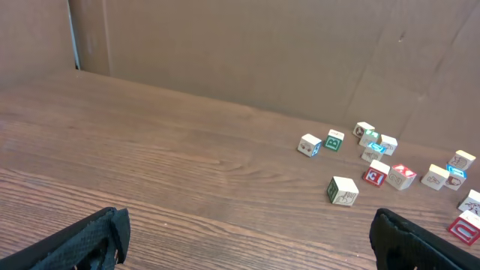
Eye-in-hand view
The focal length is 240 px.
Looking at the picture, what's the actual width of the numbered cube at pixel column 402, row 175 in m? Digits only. 0.039
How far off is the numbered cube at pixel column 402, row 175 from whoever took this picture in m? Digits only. 0.404
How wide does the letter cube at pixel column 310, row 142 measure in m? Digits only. 0.038
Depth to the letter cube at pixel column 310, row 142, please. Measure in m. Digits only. 0.447
